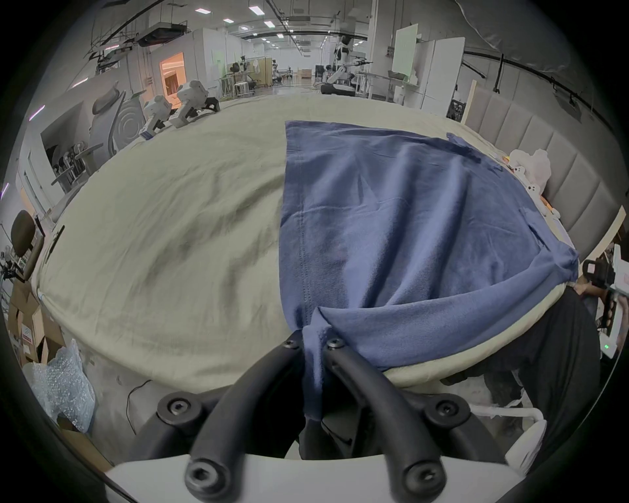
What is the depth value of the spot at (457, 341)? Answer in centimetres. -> It's about 9 centimetres away.
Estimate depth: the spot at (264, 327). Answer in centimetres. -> It's 11 centimetres away.
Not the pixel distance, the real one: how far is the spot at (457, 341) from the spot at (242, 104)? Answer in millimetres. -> ~925 millimetres
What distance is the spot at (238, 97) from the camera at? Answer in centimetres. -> Approximately 354 centimetres.
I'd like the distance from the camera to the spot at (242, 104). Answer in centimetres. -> Roughly 58 centimetres.
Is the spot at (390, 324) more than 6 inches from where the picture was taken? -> no
